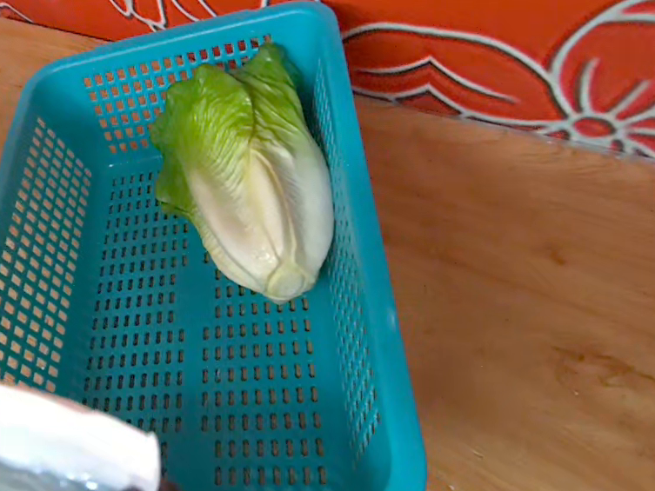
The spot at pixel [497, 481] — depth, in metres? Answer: 0.375 metres
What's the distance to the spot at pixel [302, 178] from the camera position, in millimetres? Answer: 401 millimetres
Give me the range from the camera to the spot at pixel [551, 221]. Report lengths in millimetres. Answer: 464 millimetres
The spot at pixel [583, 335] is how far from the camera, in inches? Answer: 16.5 inches
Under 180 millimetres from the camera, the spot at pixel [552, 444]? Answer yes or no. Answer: No
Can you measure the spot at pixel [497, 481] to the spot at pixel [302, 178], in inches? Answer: 7.6 inches
